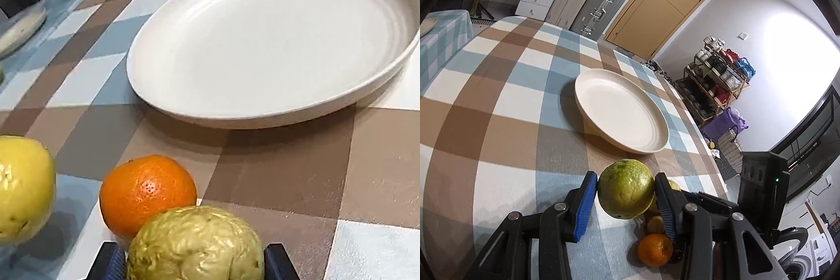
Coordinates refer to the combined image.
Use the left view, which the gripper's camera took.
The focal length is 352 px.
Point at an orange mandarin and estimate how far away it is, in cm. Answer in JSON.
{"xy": [147, 193], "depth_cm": 14.2}
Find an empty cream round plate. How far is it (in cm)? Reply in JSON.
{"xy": [290, 110], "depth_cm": 14.4}
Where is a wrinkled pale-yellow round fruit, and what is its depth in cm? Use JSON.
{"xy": [196, 270], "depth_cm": 10.4}
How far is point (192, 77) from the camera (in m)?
0.225
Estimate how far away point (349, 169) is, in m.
0.145
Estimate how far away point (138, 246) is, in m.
0.117
